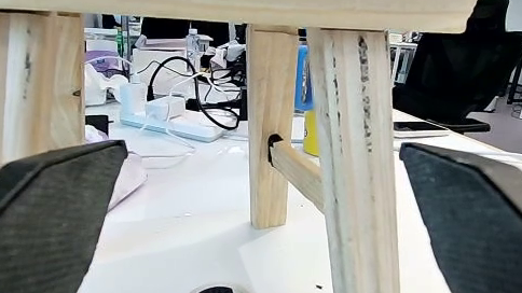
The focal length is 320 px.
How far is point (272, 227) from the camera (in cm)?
34.9
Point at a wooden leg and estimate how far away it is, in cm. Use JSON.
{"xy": [349, 60], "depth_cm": 13.8}
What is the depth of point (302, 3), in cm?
11.6
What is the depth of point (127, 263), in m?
0.28
